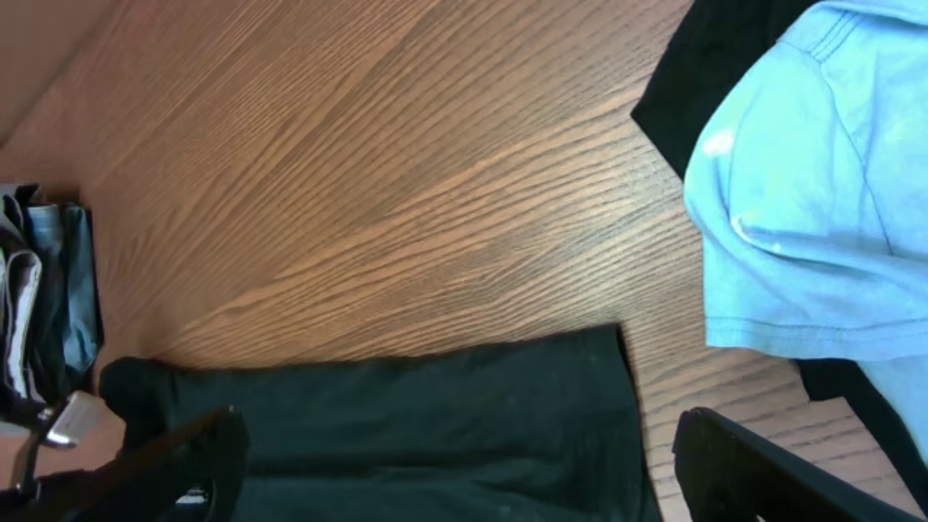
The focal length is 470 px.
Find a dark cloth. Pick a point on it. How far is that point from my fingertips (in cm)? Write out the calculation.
Where the fingertips would meet: at (458, 431), depth ≈ 9.5 cm
Dark cloth: at (730, 29), depth ≈ 24.5 cm
Ahead = object depth - fingertip depth = 24.5 - 9.5 = 15.0 cm
Right of the fingertips ≈ 14.2 cm
Down from the fingertips ≈ -15.5 cm
Total distance = √(ahead² + right² + down²) = √(15.0² + 14.2² + (-15.5)²) = 25.8 cm
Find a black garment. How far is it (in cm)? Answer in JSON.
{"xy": [479, 434], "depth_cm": 33.2}
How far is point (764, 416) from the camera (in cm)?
25.3
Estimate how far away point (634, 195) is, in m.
0.279
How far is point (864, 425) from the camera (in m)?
0.230
